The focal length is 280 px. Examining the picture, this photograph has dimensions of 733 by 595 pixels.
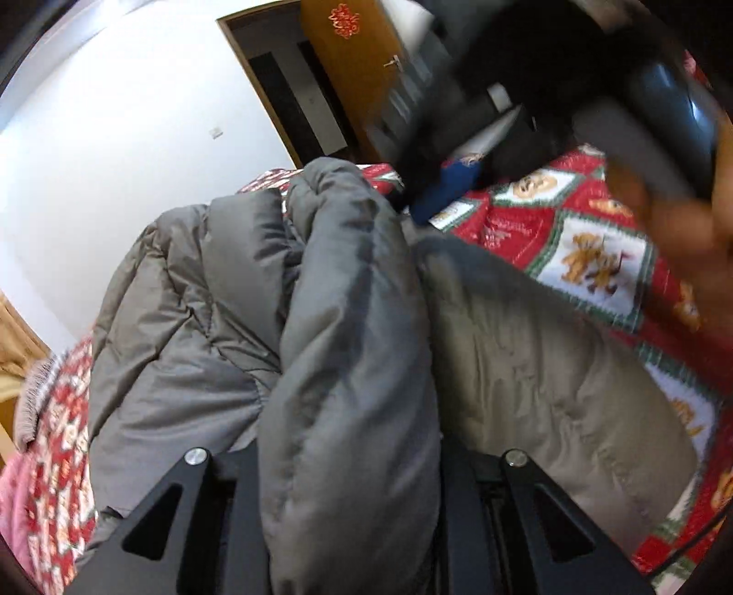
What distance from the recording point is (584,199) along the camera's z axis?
0.193 m
